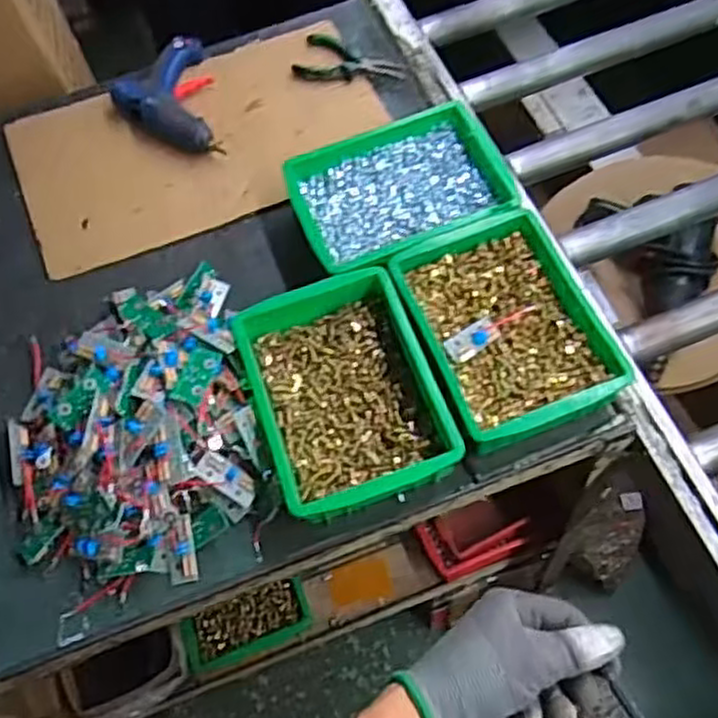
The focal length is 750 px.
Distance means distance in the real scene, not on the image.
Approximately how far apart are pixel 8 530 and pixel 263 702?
0.772 m

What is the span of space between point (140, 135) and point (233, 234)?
0.647 feet

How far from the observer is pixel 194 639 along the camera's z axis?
106.0 centimetres

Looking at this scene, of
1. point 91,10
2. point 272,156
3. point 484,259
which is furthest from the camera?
point 91,10

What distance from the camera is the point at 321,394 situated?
2.682 feet

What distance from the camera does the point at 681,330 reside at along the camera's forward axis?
0.889m

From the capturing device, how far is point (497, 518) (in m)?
1.106

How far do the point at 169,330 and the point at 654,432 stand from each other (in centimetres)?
53.3

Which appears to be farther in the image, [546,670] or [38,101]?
[38,101]

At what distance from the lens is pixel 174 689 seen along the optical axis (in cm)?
102.8

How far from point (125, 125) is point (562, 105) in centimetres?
74.3

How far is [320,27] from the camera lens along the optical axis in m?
1.056

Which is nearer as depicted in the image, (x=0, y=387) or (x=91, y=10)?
(x=0, y=387)

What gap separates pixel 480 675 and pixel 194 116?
782 millimetres

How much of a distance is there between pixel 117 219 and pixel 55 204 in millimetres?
89

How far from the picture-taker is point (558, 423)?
0.779 meters

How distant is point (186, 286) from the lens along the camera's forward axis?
871 mm

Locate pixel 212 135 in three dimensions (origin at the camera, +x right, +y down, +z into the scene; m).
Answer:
(-0.190, -0.290, 0.973)

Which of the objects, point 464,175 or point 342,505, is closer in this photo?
point 342,505

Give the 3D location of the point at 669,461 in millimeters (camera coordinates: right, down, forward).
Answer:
(325, 107, 785)

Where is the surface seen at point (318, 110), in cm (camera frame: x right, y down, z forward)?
(-5.4, -33.3, 100.3)

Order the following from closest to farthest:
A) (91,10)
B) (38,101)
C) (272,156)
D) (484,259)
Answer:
(484,259)
(272,156)
(38,101)
(91,10)

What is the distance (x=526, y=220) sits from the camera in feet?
2.755
